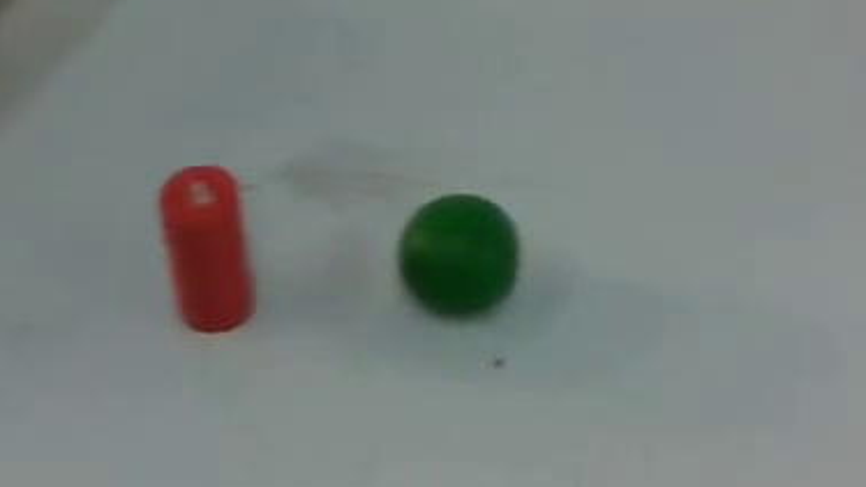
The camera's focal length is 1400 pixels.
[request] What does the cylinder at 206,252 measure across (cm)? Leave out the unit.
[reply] 2.8
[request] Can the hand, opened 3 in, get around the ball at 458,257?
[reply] Yes
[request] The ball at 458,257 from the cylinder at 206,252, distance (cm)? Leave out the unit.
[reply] 8.9
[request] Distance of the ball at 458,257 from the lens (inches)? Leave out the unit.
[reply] 19.6
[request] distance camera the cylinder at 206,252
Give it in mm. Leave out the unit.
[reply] 487
